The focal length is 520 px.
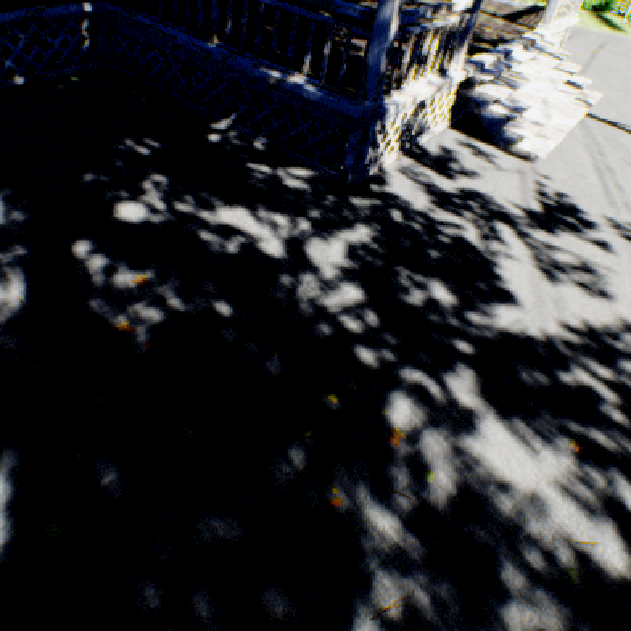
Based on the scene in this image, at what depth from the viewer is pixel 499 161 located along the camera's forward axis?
25.2 feet

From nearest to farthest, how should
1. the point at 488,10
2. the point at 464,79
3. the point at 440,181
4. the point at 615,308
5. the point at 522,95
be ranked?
the point at 615,308 < the point at 440,181 < the point at 464,79 < the point at 522,95 < the point at 488,10

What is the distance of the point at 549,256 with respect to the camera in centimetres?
599

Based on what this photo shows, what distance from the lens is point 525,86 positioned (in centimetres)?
881

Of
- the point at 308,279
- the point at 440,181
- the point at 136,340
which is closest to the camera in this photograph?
the point at 136,340

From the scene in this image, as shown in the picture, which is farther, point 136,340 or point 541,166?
point 541,166

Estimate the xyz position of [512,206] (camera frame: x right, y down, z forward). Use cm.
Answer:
(260, -147, 672)

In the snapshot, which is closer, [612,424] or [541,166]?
[612,424]

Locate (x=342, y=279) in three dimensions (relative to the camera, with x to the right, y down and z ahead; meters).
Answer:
(0.27, -0.39, 5.11)

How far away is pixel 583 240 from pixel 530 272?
1249 mm

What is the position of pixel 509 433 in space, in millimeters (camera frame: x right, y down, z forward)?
(1469, 854, 4134)

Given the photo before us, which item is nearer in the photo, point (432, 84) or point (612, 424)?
point (612, 424)

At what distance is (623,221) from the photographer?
6.89 meters

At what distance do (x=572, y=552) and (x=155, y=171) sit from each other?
17.6 feet

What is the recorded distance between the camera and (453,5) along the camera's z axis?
605 centimetres

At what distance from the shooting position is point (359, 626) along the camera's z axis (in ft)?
10.1

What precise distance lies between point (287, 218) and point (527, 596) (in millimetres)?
3939

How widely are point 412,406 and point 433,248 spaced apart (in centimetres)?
221

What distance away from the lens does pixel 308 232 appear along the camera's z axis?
18.3 ft

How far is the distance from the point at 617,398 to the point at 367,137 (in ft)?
12.0

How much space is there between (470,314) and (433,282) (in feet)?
1.66

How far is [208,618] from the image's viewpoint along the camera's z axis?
2975 millimetres

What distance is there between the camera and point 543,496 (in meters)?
3.81
